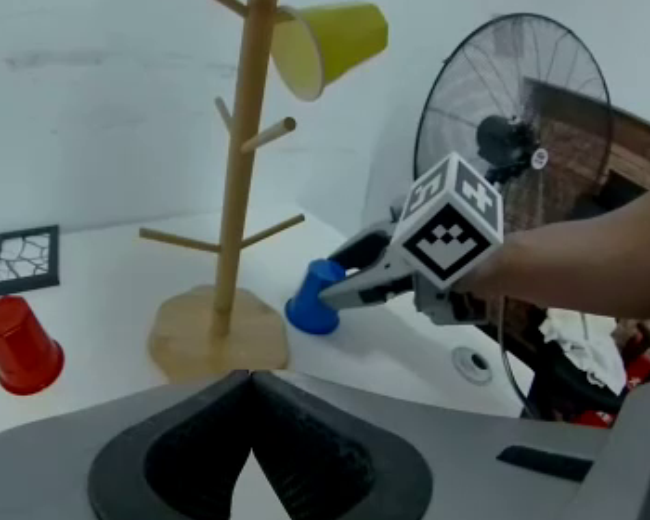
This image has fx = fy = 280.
What is the true 3D distance from the spot at (119, 364) to the spot at (208, 65)? [centimeters]
47 cm.
Which one is closer up, the spot at (398, 312) or the spot at (119, 364)?
The spot at (119, 364).
depth from camera for the spot at (312, 233)
[centimeters]
59 cm.
Give me the range from the camera to the spot at (208, 65). [centimeters]
38 cm.
closer to camera: the spot at (151, 173) or the spot at (363, 216)?
The spot at (151, 173).
distance from camera to the spot at (90, 281)? [centimeters]
29 cm.
